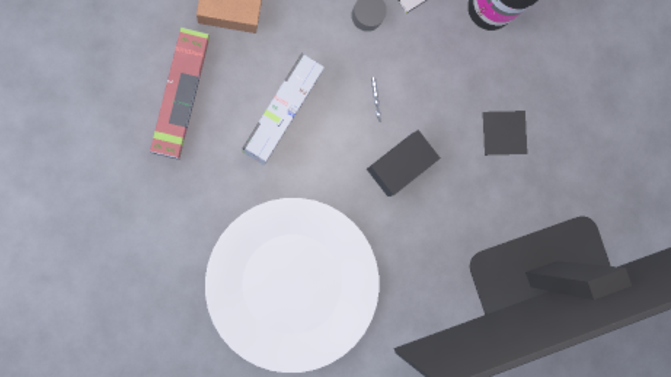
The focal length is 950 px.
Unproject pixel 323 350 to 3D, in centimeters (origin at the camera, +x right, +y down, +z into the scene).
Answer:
(-1.8, 24.7, 145.7)

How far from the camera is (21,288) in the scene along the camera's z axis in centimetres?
142.9

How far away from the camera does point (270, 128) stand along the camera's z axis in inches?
54.60

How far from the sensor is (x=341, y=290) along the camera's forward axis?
4.836 feet

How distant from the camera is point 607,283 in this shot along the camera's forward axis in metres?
1.23

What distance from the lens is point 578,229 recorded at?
4.957 ft

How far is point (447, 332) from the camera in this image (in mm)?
1363

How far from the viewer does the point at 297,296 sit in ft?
4.81

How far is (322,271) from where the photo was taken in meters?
1.47

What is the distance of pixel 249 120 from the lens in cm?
147.5

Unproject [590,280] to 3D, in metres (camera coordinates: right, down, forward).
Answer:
(0.333, 0.120, 1.235)

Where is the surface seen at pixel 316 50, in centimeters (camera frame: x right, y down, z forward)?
(-3.0, -21.8, 149.0)
